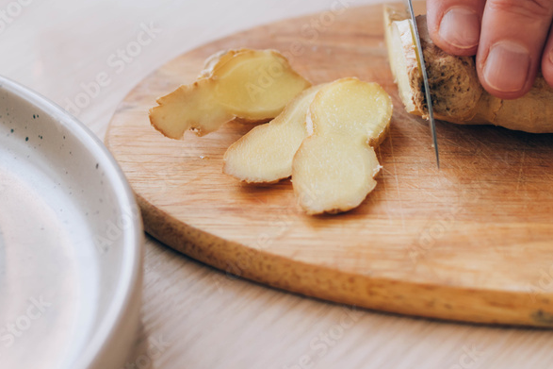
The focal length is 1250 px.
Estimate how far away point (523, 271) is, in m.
0.336
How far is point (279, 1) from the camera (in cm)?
50.3
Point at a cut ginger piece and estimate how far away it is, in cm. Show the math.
Position in the image: (230, 92)
Opposite edges: (151, 121), (296, 72)
Span in the image = sqrt((296 - 151)^2 + (121 - 72)^2) = 153 px
True span ≈ 4.9 cm
Depth = focal length * true span / span in the image = 1250 * 4.9 / 153 = 40.0 cm
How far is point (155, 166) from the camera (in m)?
0.384
